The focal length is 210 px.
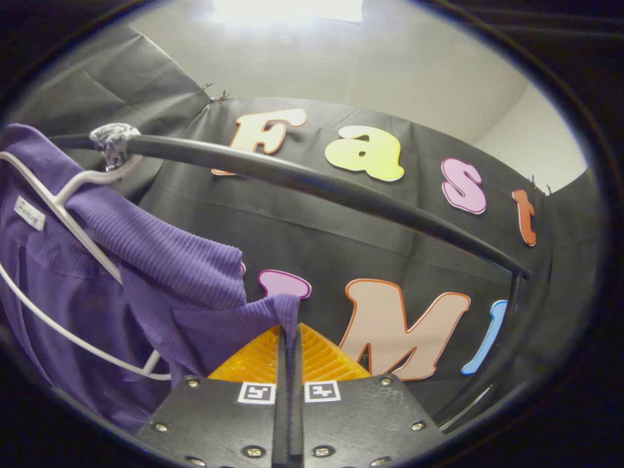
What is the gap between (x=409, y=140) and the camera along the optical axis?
627 millimetres

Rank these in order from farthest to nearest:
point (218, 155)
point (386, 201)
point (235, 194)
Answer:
point (235, 194) → point (386, 201) → point (218, 155)

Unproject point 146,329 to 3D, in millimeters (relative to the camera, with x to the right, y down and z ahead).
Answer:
(-126, 84, 106)

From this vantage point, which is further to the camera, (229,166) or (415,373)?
(415,373)

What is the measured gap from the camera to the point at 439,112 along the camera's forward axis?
0.659 meters

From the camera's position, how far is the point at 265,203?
20.82 inches

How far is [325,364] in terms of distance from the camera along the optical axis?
8.9 cm

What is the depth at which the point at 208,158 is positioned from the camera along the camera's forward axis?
4.07 inches

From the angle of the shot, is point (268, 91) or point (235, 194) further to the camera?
point (268, 91)

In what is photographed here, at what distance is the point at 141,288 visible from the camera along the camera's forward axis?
4.53 inches

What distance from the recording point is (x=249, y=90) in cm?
80.1

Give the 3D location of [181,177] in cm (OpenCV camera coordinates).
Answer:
(-43.7, -22.4, 58.2)

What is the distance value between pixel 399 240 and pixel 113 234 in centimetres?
52.1

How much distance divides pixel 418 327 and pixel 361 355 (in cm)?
14.8

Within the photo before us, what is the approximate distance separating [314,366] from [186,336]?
0.115m

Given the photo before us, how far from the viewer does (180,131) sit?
2.067 ft

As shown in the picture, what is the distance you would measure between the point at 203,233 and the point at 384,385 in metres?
0.562

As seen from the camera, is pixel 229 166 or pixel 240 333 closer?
pixel 229 166

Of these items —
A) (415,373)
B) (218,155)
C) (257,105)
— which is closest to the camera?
(218,155)

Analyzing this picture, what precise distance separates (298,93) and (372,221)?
81.3cm

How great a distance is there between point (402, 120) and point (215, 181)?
2.519 feet

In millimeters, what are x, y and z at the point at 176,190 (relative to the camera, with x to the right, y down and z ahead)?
(-440, -169, 564)

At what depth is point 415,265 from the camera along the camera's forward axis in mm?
450
